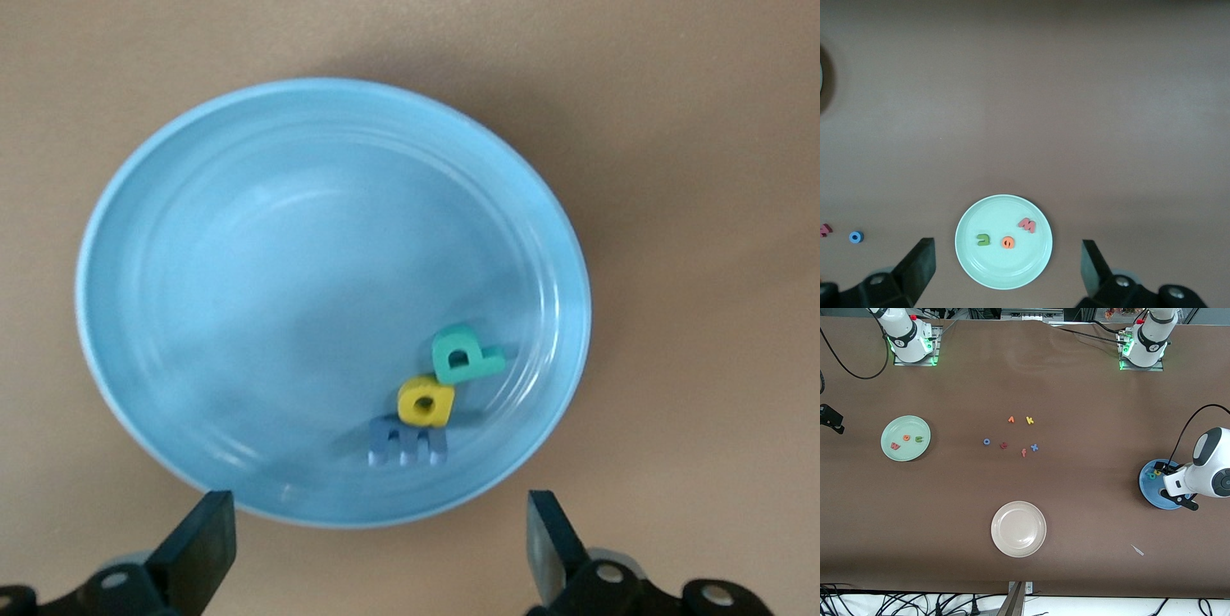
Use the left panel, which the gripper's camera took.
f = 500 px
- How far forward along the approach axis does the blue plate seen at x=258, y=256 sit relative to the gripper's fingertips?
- ~1.6 in
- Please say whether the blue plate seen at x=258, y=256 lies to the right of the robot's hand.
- nope
